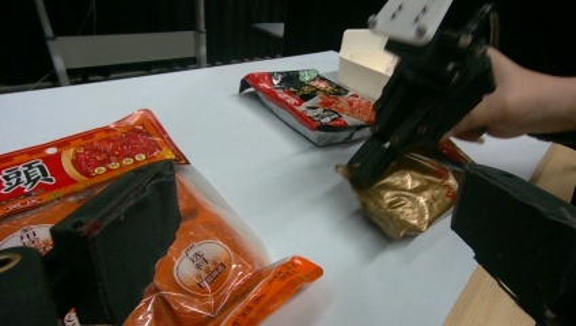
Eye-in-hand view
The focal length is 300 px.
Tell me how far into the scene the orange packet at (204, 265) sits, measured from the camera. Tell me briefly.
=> 175 mm from the camera.
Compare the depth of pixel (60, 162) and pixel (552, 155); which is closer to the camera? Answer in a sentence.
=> Pixel (60, 162) is nearer the lens.
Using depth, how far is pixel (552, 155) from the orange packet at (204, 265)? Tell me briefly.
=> Around 501 mm.
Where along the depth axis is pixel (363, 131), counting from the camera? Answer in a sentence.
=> Its depth is about 352 mm.
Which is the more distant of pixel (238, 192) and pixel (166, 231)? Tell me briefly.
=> Farther: pixel (238, 192)
